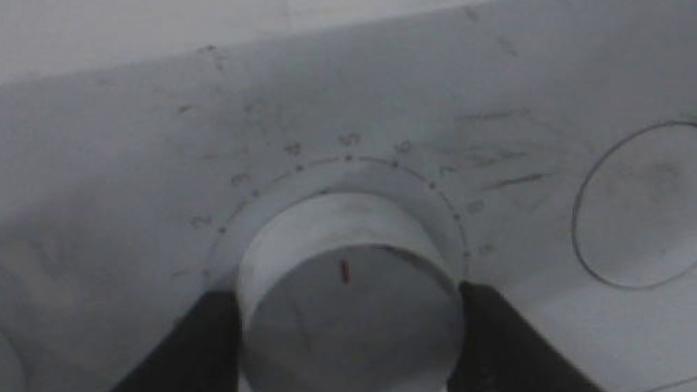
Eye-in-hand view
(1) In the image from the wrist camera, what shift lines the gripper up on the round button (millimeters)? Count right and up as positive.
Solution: 61, 16
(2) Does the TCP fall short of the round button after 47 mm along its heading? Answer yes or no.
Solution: No.
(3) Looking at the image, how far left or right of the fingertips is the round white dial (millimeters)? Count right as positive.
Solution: 2
